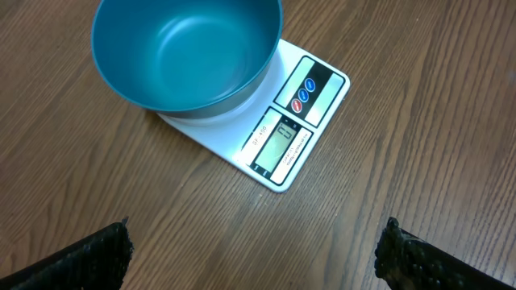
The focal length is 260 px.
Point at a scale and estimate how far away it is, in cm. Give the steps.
Location: (262, 136)
Edge pixels: (221, 156), (292, 45)
Apparent size = sqrt((292 - 221)**2 + (156 - 45)**2) = 132 px
True size ~ 15.0 cm
Distance from the camera = focal length * true size / apparent size = 260 * 15.0 / 132 = 29.5 cm
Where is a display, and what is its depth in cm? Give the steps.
Location: (282, 137)
Edge pixels: (263, 167), (288, 126)
Apparent size = sqrt((288 - 263)**2 + (167 - 126)**2) = 48 px
True size ~ 5.1 cm
Distance from the camera = focal length * true size / apparent size = 260 * 5.1 / 48 = 27.6 cm
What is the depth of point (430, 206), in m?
0.265
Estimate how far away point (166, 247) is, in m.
0.274
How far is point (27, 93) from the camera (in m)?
0.340
